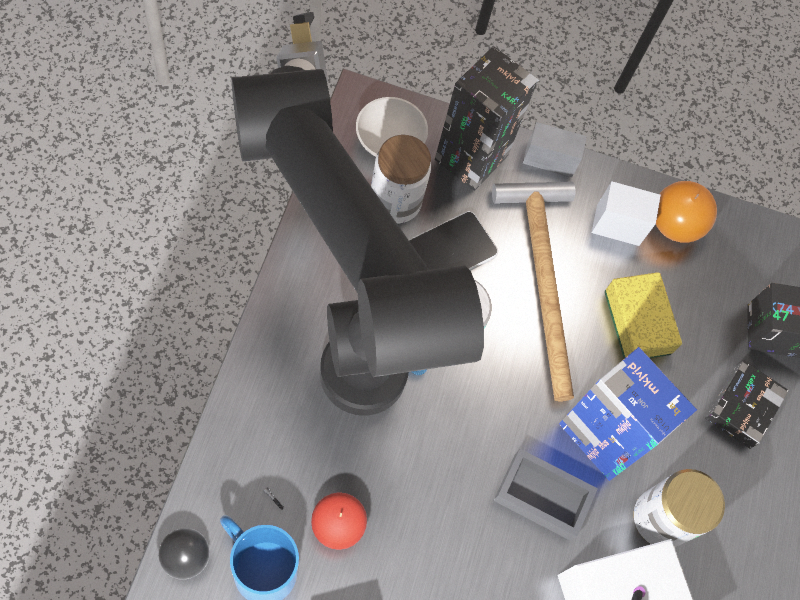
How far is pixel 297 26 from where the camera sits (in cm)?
119.7

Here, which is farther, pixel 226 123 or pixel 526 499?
pixel 226 123

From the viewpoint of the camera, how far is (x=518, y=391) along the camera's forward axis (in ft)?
4.312

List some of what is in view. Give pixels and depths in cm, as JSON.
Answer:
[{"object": "ball", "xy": [184, 553], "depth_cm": 114.0}, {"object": "box", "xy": [484, 117], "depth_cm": 127.1}]

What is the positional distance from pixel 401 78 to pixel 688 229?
131.0cm

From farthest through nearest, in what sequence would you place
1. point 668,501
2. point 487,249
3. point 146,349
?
1. point 146,349
2. point 487,249
3. point 668,501

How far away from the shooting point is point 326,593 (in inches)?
47.04

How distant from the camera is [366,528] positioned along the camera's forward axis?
4.029 ft

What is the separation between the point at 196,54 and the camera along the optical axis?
2.500m

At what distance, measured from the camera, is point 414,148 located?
1294 millimetres

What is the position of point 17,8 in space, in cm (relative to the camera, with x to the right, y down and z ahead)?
(-92.4, -70.5, 249.5)

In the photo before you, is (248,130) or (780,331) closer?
(248,130)

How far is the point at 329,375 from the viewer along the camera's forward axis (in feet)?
4.131

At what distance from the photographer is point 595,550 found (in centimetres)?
124.7

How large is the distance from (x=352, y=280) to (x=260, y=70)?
1.716 metres

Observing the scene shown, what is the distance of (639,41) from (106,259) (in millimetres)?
1317

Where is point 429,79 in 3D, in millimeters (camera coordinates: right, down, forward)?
(73, -543, 2544)

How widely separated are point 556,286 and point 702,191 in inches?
9.21
